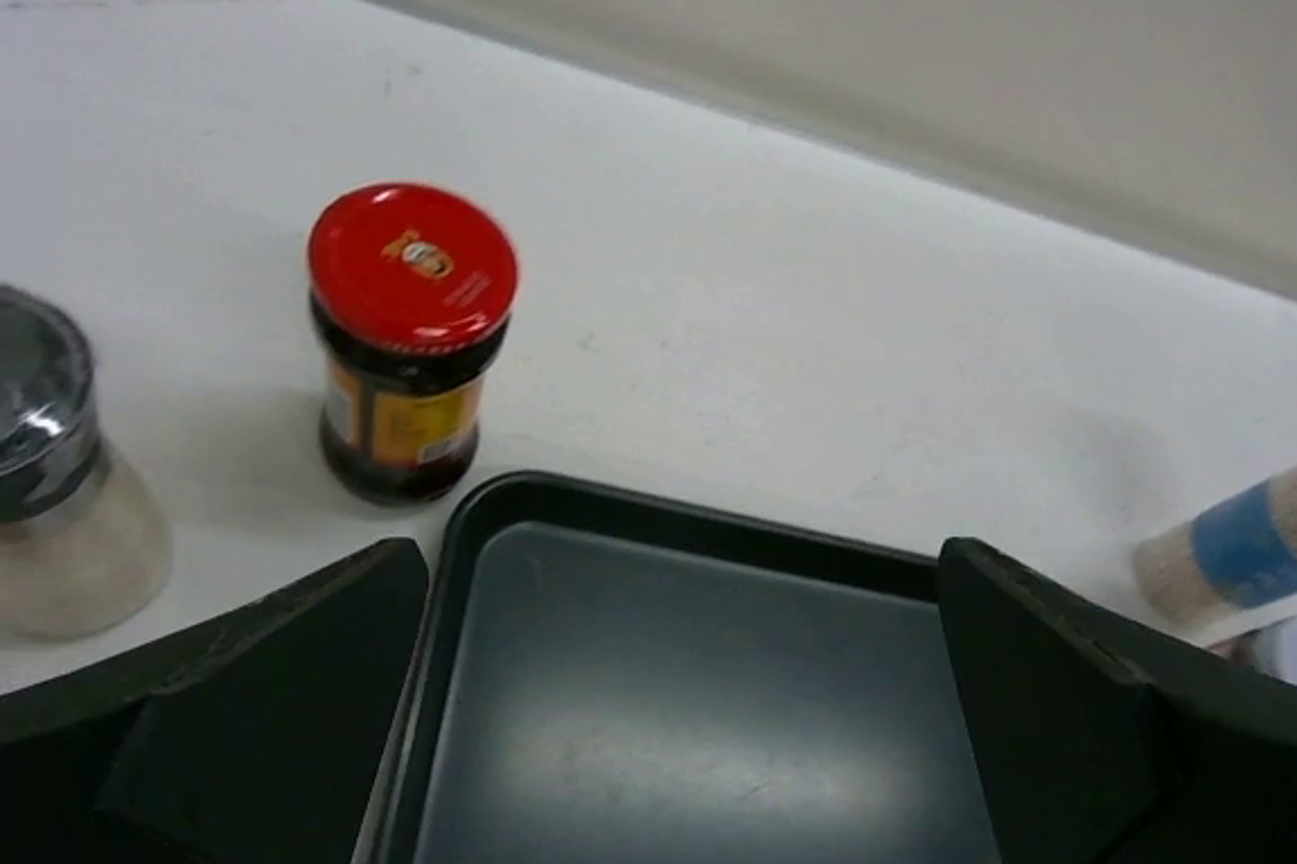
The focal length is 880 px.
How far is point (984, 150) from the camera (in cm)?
63.2
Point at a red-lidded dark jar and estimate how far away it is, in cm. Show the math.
Pixel: (411, 337)
Edge pixels: (321, 342), (504, 342)
Size in the image = 504 - 321 = 183 px
Actual size ~ 5.8 cm
Depth = focal length * actual size / size in the image = 880 * 5.8 / 183 = 27.9 cm
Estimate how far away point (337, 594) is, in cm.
11.8
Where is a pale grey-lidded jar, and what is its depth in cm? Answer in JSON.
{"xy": [57, 472], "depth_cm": 23.9}
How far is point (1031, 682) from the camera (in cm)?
10.7
